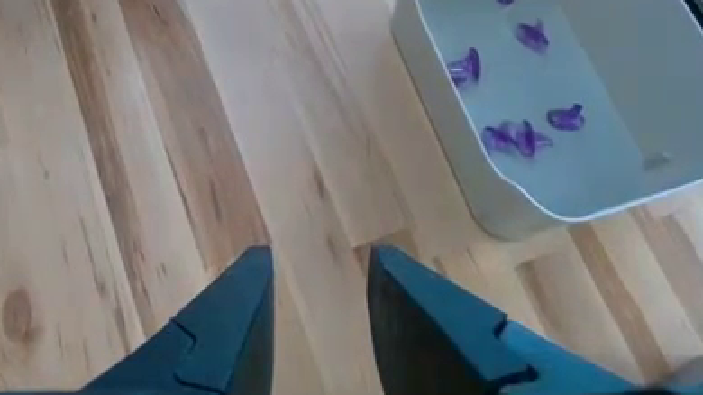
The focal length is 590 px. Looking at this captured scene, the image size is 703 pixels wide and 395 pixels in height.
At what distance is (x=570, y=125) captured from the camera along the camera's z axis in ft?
1.33

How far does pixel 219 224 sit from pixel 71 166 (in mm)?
100

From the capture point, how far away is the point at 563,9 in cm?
42.9

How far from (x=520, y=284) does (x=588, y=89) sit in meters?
0.14

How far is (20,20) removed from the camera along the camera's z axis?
14.38 inches

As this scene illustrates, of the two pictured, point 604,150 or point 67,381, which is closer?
point 67,381

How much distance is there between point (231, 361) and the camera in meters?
0.06

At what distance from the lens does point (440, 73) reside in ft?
1.14

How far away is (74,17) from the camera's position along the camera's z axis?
0.37m

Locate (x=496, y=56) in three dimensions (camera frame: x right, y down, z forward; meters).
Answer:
(0.097, -0.097, 0.412)

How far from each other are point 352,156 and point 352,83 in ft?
0.17

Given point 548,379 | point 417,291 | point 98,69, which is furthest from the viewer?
point 98,69

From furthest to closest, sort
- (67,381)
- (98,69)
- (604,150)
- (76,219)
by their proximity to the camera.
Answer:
1. (604,150)
2. (98,69)
3. (76,219)
4. (67,381)

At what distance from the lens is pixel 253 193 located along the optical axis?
0.36 meters

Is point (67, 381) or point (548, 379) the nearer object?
point (548, 379)

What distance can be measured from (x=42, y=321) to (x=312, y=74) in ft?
0.75

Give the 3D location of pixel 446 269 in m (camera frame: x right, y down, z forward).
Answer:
(0.056, 0.043, 0.369)

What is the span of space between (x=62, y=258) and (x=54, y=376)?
0.07 meters

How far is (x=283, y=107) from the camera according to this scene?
1.249 feet

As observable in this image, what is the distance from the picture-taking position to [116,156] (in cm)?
35.2

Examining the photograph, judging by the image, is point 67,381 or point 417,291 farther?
point 67,381

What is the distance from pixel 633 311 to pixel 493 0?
0.22 metres

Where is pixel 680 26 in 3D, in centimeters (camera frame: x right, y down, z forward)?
(18.5, -9.8, 35.5)
